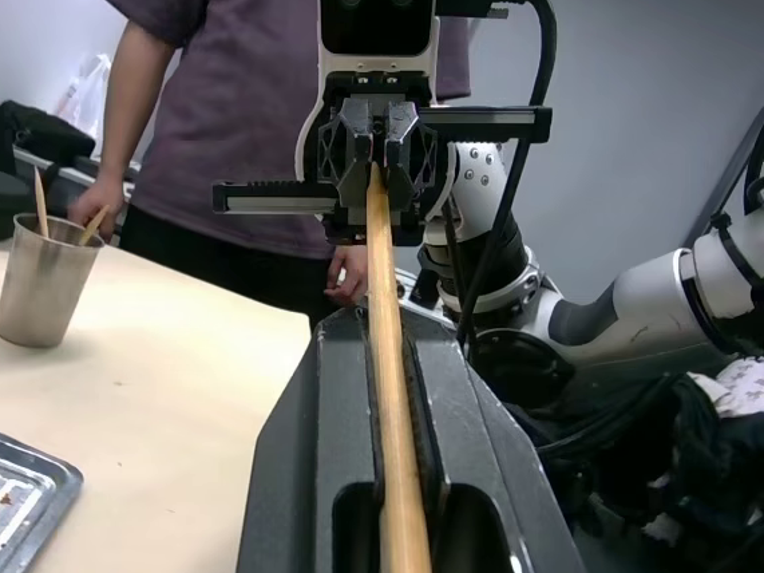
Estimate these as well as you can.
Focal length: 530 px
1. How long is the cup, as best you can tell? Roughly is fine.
10 cm
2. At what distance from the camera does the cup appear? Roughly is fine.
39 cm
